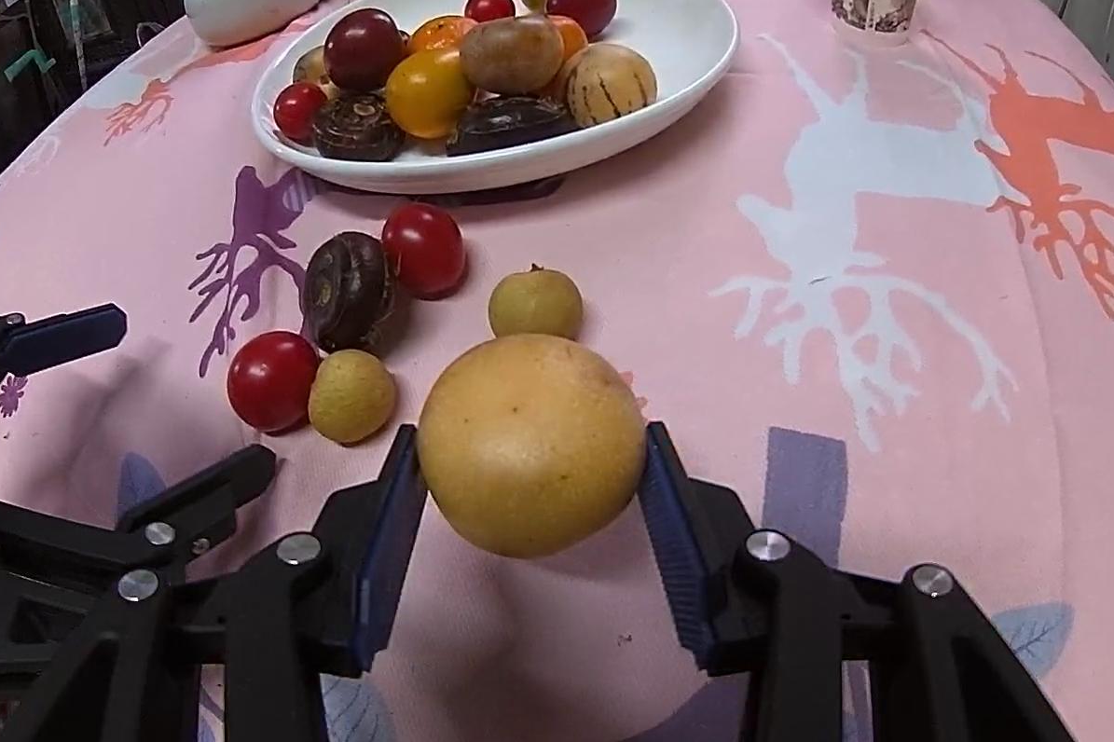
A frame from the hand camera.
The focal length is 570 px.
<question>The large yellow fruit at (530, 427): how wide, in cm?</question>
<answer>4.2 cm</answer>
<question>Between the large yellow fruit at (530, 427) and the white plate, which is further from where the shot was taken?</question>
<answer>the white plate</answer>
